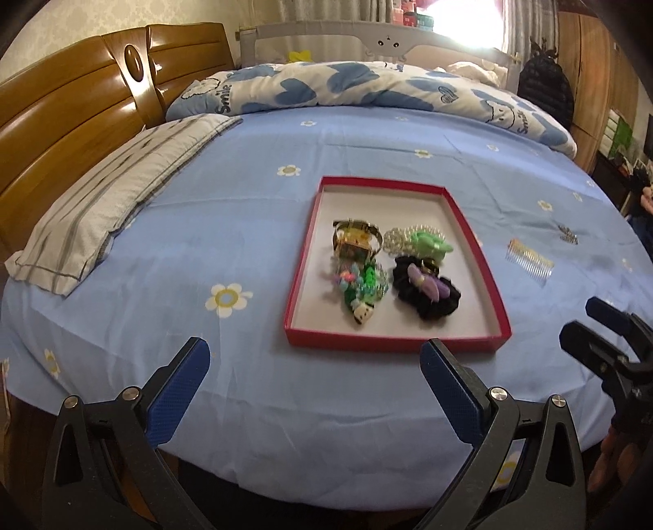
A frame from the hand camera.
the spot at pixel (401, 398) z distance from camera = 0.18 metres
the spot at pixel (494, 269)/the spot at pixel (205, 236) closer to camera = The spot at pixel (494, 269)
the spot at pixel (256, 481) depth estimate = 0.14 metres
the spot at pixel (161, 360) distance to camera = 0.21 metres
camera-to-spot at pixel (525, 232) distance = 0.33 metres
